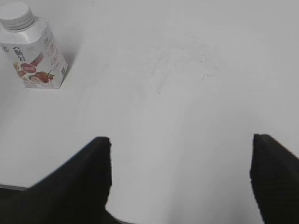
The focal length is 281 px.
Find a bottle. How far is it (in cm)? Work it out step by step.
Position in the image: (36, 53)
Edge pixels: (9, 3), (48, 87)
Span in the image = sqrt((48 - 9)**2 + (87 - 3)**2) = 93 px
True span ~ 12.8 cm
Depth = focal length * true span / span in the image = 281 * 12.8 / 93 = 38.7 cm
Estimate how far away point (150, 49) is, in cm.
49.9
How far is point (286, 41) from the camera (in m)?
0.512
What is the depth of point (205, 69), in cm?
47.1
